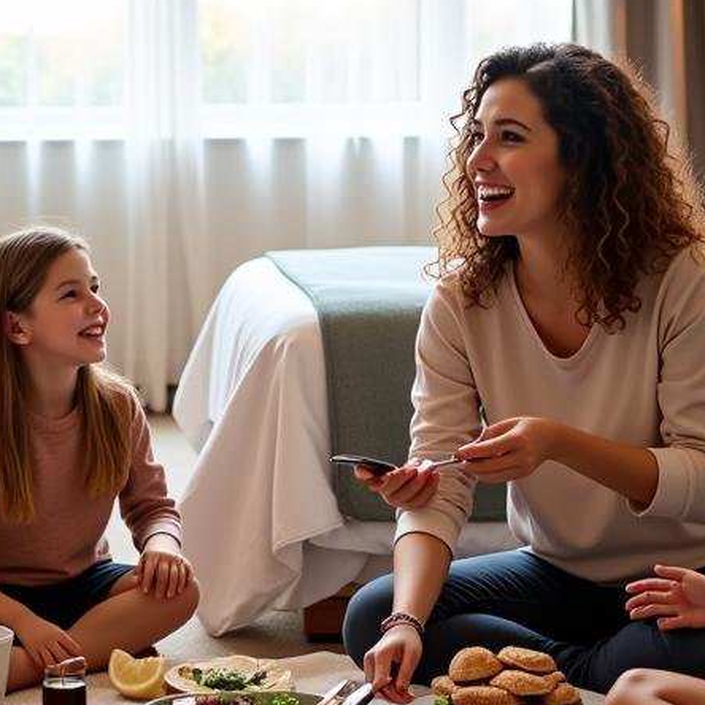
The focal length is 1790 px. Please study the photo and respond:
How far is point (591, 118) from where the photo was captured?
249cm

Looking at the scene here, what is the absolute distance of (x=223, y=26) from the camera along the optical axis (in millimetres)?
5875

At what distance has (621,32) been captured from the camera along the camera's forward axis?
229 inches

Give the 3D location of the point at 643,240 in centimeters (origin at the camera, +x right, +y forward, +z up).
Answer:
(40, 247, 15)

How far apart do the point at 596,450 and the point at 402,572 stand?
0.32 m

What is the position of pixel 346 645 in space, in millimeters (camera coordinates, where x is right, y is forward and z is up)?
(-9, 2674, -438)

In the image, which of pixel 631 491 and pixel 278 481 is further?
pixel 278 481

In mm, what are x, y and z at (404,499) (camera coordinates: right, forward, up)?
(71, 2499, -205)

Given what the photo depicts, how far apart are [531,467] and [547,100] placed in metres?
0.52

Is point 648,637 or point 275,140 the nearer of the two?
point 648,637

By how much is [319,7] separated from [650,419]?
361cm

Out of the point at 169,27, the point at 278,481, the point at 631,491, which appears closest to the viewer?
the point at 631,491

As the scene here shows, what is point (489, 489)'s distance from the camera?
3091 mm

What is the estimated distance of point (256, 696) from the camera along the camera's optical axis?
92.4 inches

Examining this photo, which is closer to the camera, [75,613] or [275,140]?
[75,613]

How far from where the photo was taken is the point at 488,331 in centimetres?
260

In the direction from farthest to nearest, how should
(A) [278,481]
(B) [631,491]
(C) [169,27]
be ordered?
(C) [169,27]
(A) [278,481]
(B) [631,491]

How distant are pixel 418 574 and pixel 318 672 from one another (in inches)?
13.3

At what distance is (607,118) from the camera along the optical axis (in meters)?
2.48

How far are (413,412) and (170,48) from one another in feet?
10.3

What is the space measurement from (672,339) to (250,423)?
2.92 ft

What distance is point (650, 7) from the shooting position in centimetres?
589

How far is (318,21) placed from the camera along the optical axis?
19.3 feet
